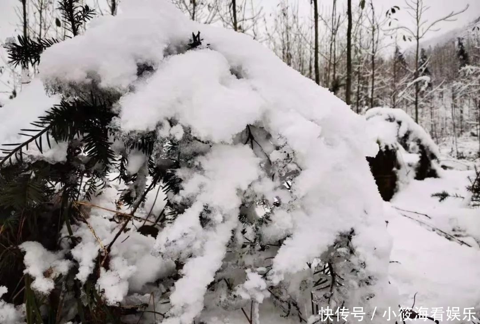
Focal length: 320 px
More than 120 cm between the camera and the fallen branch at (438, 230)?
yes
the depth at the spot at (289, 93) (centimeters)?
The spot at (289, 93) sits about 117.0 cm away.
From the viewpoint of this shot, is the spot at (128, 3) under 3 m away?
yes
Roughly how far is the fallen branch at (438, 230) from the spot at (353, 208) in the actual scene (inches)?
Around 55.9 in, point to point.
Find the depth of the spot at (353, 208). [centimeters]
Estimated at 112.7 cm.
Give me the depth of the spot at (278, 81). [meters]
It's roughly 1.176 m from the lens.
